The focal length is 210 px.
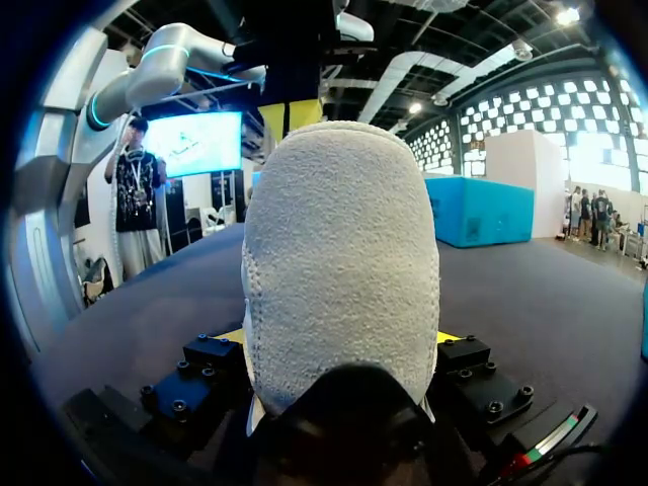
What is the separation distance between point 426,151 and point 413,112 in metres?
1.42

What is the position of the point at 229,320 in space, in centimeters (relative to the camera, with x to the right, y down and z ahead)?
(-10.2, 6.7, 17.4)

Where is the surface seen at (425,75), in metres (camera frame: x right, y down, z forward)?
(2.303, -4.554, 3.846)

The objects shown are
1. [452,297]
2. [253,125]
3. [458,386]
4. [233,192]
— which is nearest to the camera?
[458,386]

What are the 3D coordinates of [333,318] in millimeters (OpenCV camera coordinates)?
(-1, 17, 51)

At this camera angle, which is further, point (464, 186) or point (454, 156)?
point (454, 156)

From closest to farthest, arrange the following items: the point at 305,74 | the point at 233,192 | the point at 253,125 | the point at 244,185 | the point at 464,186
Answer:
the point at 305,74 < the point at 464,186 < the point at 233,192 < the point at 244,185 < the point at 253,125

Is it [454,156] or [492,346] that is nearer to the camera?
[492,346]

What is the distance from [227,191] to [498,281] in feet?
14.22

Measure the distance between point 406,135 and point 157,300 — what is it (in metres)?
8.03

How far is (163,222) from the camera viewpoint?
65.39 inches

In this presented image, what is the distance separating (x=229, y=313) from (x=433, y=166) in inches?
286.77

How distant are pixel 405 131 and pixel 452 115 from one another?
1866mm

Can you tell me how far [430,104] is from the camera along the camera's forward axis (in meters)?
5.12

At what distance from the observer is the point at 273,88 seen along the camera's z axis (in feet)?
0.37

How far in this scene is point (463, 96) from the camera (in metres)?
4.35

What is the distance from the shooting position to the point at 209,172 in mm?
1680

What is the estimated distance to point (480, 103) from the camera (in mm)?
3923

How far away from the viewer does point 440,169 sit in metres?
5.89

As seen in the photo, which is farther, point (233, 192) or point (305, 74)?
point (233, 192)

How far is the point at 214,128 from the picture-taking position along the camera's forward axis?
157.5cm

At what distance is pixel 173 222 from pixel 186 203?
0.54 m

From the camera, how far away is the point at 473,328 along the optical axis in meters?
0.15
